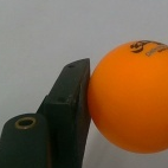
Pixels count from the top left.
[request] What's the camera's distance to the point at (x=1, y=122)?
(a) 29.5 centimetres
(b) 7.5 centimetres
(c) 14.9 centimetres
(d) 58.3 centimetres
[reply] (c)
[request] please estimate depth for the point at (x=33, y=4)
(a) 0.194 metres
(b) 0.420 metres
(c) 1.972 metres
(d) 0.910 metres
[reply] (a)
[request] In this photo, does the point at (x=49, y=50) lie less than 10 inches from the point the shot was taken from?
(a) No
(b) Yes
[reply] (b)
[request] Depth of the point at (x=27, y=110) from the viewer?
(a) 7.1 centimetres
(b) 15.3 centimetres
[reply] (b)
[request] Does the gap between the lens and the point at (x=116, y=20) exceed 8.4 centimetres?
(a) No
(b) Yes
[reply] (b)
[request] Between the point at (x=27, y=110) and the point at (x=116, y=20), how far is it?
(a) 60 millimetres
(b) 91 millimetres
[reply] (b)
